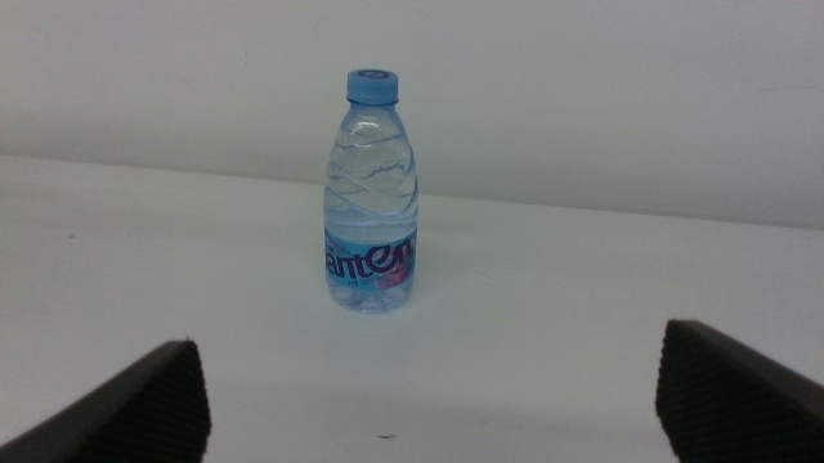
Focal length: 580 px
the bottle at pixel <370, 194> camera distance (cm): 35.8
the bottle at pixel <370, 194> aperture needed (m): 0.060
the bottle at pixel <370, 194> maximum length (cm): 16.2
